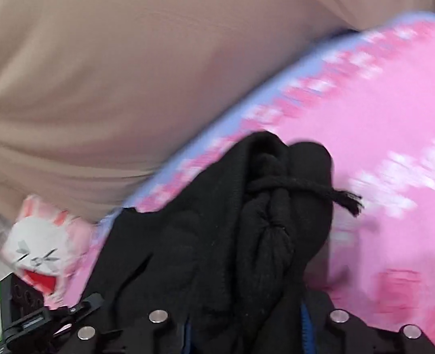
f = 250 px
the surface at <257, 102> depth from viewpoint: 504 millimeters
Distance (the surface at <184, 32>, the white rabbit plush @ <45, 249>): 847 millimeters
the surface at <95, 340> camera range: 63 millimeters
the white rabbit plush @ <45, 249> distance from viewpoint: 735 millimeters
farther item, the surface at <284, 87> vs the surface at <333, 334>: the surface at <284, 87>
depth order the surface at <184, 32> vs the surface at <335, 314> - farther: the surface at <184, 32>
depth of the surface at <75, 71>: 418 millimeters
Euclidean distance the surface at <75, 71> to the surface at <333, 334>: 558 millimeters
